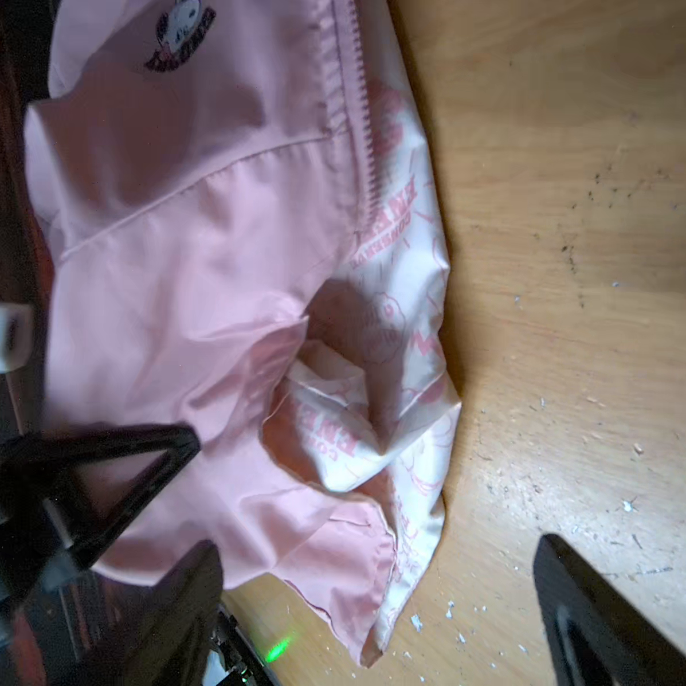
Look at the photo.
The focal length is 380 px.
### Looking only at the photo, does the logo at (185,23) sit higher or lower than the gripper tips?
higher

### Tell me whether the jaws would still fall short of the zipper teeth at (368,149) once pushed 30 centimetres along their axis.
no

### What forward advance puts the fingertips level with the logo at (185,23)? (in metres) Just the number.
0.178

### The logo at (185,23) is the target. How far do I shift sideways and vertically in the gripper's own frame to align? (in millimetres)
91 left / 133 up

